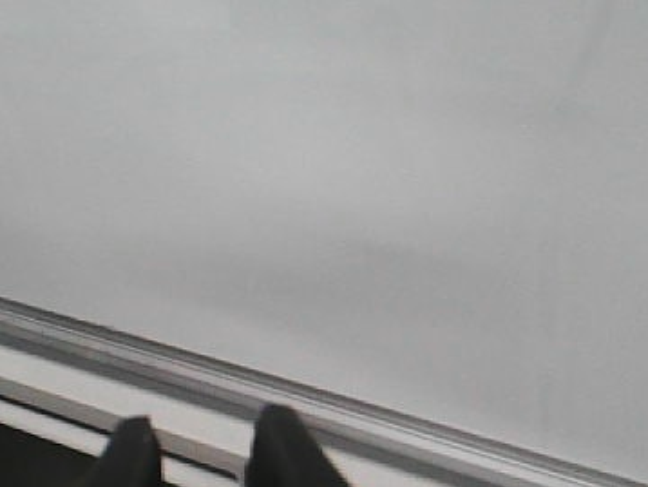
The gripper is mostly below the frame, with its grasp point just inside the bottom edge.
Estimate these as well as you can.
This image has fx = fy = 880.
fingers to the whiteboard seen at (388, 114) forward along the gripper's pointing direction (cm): 8.4
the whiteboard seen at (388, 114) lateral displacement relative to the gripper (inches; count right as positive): 1.5
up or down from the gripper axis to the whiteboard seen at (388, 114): up
